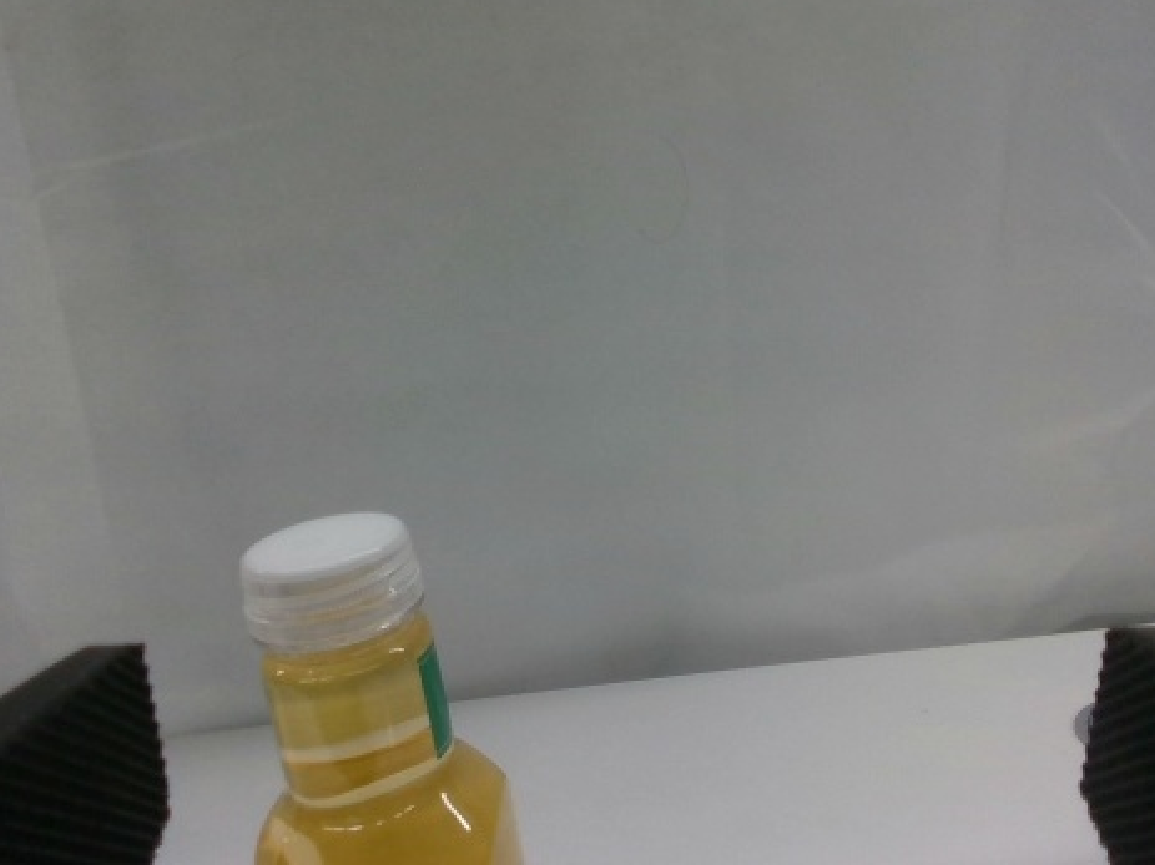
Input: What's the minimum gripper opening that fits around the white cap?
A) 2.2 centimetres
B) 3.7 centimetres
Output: B
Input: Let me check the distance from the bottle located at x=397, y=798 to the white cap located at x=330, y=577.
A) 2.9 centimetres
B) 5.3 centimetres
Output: B
